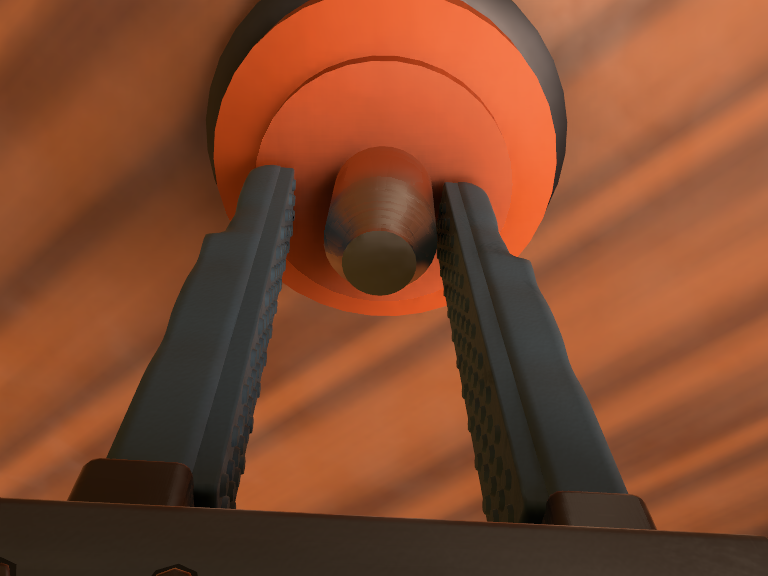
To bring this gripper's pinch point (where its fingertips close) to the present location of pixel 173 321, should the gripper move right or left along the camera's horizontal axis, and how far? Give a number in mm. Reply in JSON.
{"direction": "left", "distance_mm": 29}

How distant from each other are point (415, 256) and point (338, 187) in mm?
30

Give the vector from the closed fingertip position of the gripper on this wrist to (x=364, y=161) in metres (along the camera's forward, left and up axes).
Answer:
(-0.010, 0.000, 0.009)

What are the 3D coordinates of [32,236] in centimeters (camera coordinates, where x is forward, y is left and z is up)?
(23.5, 12.8, 1.9)

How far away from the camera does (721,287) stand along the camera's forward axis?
0.24m

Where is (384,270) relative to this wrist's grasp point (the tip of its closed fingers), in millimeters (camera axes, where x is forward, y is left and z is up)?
(-27, -5, -18)

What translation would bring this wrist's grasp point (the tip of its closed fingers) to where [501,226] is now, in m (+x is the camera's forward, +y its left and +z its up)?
(0.009, -0.036, -0.005)

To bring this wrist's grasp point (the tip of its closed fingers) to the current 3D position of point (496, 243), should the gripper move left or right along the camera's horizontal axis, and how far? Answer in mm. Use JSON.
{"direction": "right", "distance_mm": 28}

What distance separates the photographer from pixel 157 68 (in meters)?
0.20

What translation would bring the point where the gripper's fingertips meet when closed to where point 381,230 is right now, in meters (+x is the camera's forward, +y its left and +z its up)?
(-0.032, -0.004, -0.010)

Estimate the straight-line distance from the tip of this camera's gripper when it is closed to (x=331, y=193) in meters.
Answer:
0.01

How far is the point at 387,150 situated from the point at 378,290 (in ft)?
0.13

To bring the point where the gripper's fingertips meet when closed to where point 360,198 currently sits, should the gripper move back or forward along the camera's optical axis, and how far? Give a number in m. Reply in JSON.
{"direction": "back", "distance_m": 0.026}

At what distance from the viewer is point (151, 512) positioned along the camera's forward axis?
2.40 inches

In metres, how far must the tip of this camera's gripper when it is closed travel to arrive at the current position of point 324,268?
0.03

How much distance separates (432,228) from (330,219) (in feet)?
0.07

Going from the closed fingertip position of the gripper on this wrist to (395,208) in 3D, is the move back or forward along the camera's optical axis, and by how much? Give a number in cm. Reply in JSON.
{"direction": "back", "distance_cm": 2.7}

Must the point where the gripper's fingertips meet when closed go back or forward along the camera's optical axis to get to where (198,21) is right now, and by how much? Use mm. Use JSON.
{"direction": "forward", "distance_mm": 28}

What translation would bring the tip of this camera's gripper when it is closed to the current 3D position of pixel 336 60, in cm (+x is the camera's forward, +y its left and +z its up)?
(-0.7, 0.7, 3.5)

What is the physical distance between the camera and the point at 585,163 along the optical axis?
0.22 m
